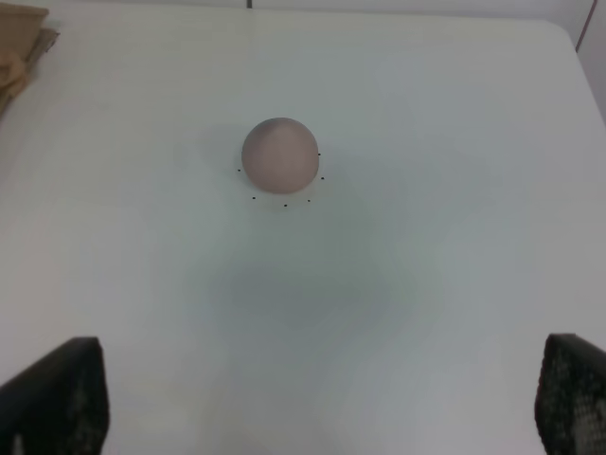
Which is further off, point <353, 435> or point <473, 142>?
point <473, 142>
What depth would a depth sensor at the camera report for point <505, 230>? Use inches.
18.7 inches
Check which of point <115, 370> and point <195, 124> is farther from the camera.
point <195, 124>
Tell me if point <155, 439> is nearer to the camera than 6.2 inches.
no
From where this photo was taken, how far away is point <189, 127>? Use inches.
21.9 inches
